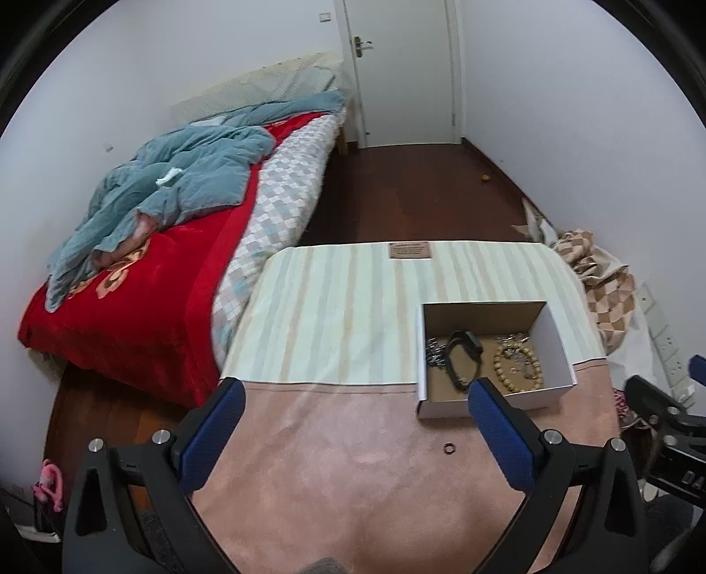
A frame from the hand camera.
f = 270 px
camera-to-point (x=333, y=80) distance ... 155.1 centimetres
camera-to-point (x=305, y=216) distance ... 67.2 centimetres
camera-to-point (x=194, y=212) distance ... 60.0 centimetres
camera-to-point (x=360, y=486) distance ... 24.9 centimetres
camera-to-point (x=535, y=111) distance ... 89.1 centimetres
